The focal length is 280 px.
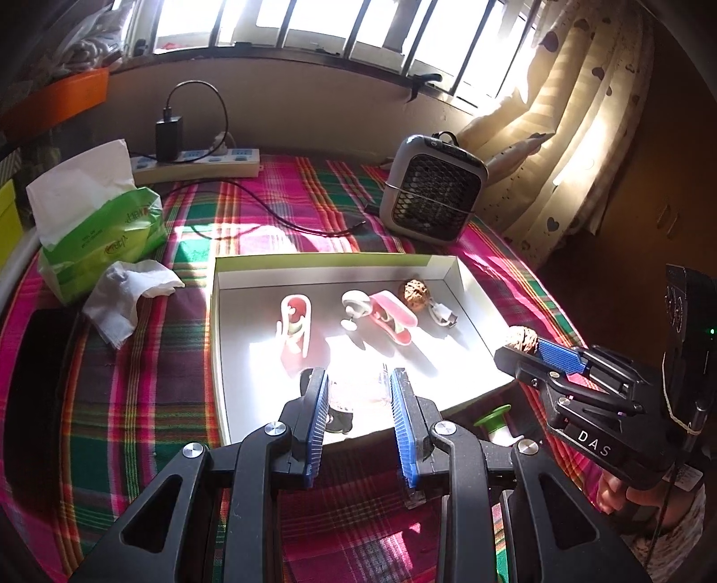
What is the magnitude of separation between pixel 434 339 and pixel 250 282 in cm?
16.6

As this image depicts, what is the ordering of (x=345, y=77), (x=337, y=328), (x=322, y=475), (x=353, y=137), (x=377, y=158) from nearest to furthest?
(x=322, y=475)
(x=337, y=328)
(x=345, y=77)
(x=353, y=137)
(x=377, y=158)

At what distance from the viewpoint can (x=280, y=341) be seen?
191 mm

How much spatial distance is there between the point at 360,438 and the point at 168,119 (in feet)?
1.525

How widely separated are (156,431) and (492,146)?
2.463 ft

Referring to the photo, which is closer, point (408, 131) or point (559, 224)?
point (408, 131)

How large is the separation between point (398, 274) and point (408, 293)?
3.5 centimetres

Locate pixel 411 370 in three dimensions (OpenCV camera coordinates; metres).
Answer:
(0.042, 0.051, 0.210)

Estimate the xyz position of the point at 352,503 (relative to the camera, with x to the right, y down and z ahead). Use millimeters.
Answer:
(-3, 118, 134)

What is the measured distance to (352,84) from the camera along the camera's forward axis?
0.435 meters

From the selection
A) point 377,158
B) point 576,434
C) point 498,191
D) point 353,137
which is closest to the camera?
point 576,434

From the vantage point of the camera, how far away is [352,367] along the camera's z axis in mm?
198

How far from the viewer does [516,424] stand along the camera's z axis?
7.88 inches

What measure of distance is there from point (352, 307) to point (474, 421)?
13.6cm

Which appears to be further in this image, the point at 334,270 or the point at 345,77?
the point at 345,77

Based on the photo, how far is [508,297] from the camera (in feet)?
1.095

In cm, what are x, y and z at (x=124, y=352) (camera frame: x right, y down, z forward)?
(-17.1, 3.4, 14.7)

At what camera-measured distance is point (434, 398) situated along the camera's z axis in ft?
0.652

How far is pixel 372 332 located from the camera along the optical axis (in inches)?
8.86

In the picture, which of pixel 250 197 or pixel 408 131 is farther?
pixel 408 131

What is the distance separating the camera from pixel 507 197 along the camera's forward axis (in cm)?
68.6

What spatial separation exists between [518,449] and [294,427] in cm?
6.8

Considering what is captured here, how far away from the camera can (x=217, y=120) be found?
399 mm
